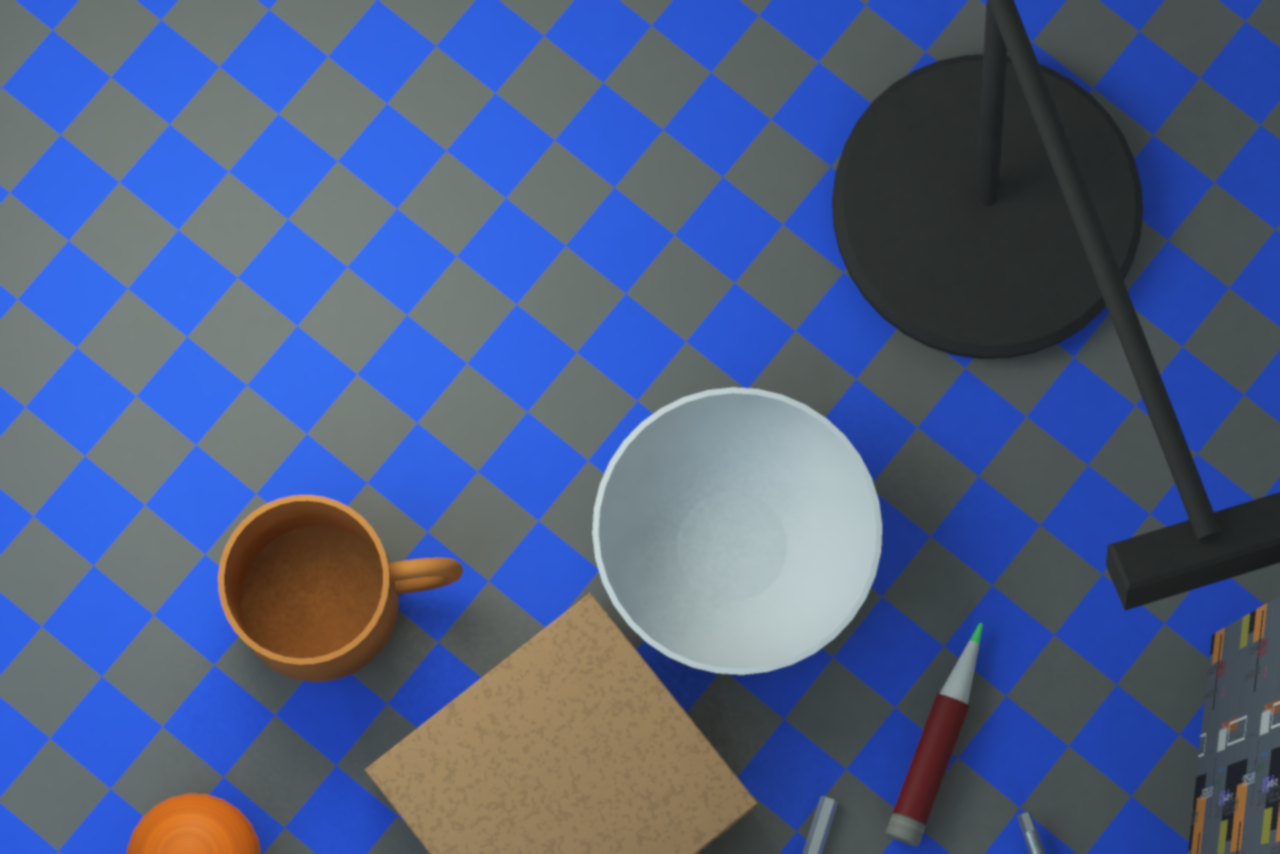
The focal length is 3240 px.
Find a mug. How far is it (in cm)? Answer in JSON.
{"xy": [317, 587], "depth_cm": 172.9}
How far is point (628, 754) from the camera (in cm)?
165.5
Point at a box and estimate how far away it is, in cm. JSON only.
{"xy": [564, 756], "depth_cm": 165.4}
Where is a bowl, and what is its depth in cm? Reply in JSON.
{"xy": [737, 531], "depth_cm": 173.9}
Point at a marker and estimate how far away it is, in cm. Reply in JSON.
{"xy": [934, 750], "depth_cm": 170.5}
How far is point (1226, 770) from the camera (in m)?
1.642
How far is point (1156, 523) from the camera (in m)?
1.748
